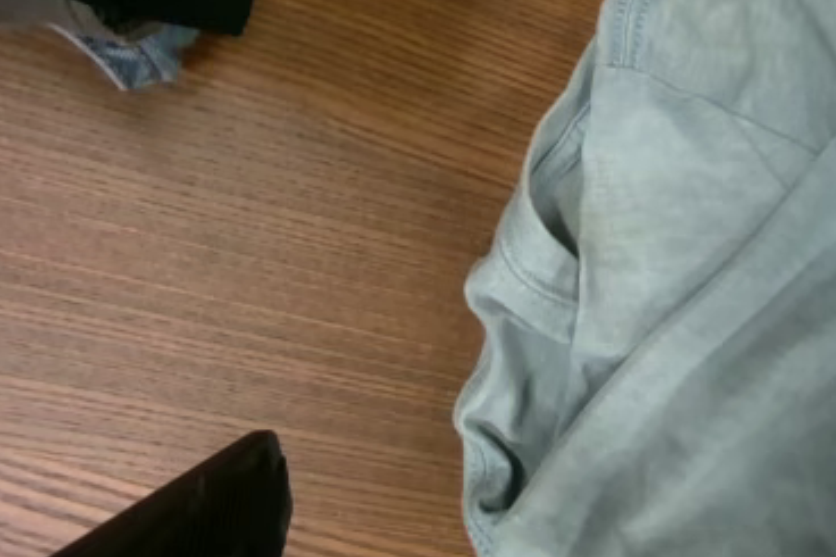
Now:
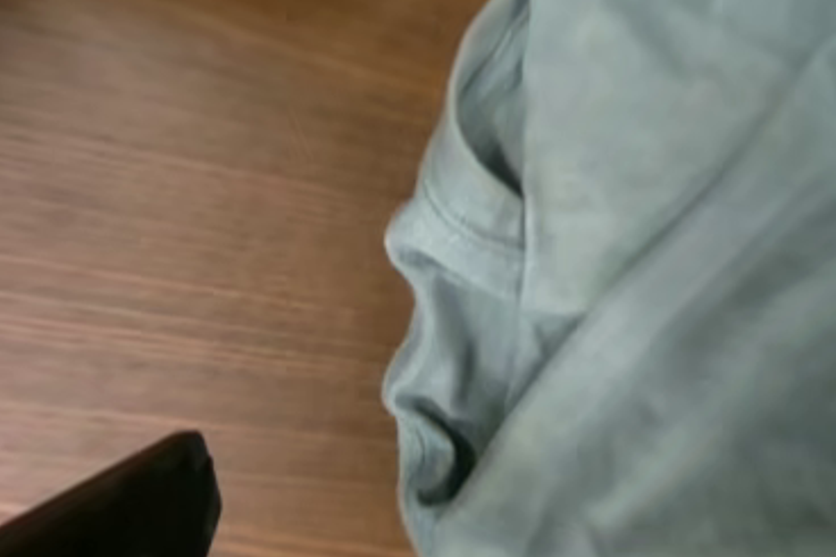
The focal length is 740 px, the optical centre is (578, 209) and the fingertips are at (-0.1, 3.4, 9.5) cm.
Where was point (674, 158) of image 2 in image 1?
[705, 229]
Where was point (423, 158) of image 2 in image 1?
[500, 221]
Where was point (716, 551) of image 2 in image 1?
out of view
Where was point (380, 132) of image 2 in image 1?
[466, 200]
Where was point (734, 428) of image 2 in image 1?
[752, 462]
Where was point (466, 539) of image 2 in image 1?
[519, 543]
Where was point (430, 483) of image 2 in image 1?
[490, 494]
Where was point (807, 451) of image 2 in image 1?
[815, 487]
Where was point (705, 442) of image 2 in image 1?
[725, 472]
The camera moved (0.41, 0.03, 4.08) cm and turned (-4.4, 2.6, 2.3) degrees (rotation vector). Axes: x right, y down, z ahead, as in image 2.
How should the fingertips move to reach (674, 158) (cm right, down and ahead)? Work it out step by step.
Match in image 1: (705, 229)
Lens distortion: small, but the point shifts too little to triangulate reliably
Depth ≈ 20.6 cm
Right of the camera = (x - centre x) × depth / focal length = (674 - 578) × 20.6 / 740 = 2.7 cm
Down from the camera = (y - centre y) × depth / focal length = (158 - 209) × 20.6 / 740 = -1.4 cm
From the fingertips = (right, down, depth) - fingertips = (2.7, -1.4, 20.6) - (-0.1, 3.4, 9.5) = (2.8, -4.8, 11.1) cm
Between the fingers? no
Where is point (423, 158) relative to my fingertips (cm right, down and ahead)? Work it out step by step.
Match in image 1: (500, 221)
Lens distortion: small
Without the rotation = (500, 221) rotated by (4.4, -2.6, -2.3) degrees = (465, 168)
Parallax in x = 465 - 423 = 42 px
Pixels from centre = 465 - 578 = -113 px
Depth = (focal length × move right - pixels from centre × move ahead) / parallax = (740 × 0.41 - (-113) × 4.08) / 42 = (303.4 - (-461.04)) / 42 = 764.44 / 42 = 18.2 cm
Right of the camera = (x - centre x) × depth / focal length = (423 - 578) × 18.2 / 740 = -3.8 cm
Down from the camera = (y - centre y) × depth / focal length = (158 - 209) × 18.2 / 740 = -1.3 cm
From the fingertips = (right, down, depth) - fingertips = (-3.8, -1.3, 18.2) - (-0.1, 3.4, 9.5) = (-3.7, -4.7, 8.7) cm
Between the fingers? no
